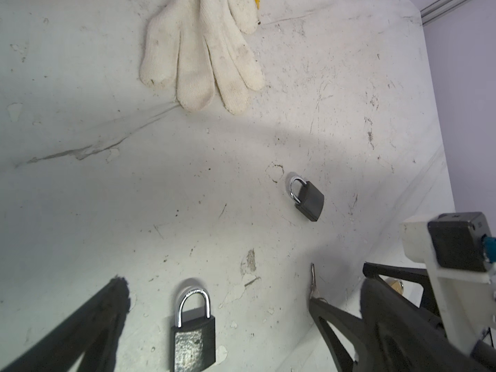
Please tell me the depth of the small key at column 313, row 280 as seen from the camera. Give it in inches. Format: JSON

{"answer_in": 9.9}

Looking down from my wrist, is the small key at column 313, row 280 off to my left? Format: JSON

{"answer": false}

